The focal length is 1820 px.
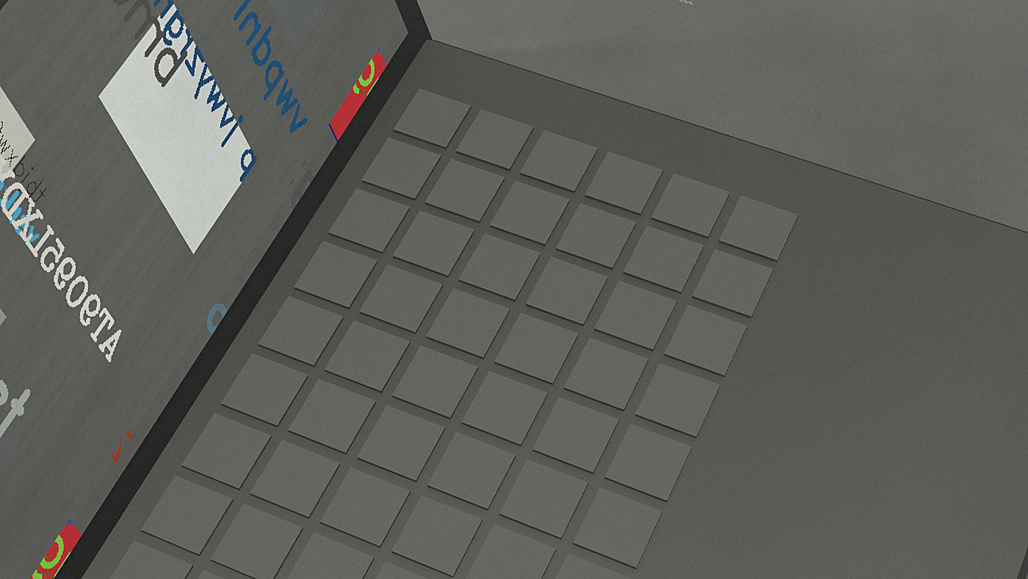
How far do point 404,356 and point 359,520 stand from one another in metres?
0.047

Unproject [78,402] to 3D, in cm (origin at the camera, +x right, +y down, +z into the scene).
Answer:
(-9.9, 2.6, 41.3)

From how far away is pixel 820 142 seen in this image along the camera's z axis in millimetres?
507

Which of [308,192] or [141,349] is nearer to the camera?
[141,349]

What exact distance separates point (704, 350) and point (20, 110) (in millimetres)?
176

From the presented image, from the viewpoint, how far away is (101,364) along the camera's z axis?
418 mm

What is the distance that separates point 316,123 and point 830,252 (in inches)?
5.44

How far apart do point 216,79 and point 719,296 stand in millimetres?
137

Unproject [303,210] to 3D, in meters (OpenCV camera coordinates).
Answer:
(-0.055, -0.021, 0.479)

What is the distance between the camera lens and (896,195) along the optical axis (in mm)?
481

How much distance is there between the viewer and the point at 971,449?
0.437 m

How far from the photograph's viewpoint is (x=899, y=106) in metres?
0.514

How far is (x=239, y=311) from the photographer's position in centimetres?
46.2

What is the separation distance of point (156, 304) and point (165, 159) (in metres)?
0.035

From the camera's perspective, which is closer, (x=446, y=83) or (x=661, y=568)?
(x=661, y=568)

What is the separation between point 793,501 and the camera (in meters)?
0.431

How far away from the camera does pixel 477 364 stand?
0.455m

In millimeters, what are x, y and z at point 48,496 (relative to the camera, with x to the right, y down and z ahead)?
(-105, 47, 410)

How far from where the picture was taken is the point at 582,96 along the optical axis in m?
0.504

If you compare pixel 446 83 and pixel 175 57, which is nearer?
pixel 175 57

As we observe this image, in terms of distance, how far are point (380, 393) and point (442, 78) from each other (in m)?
0.104
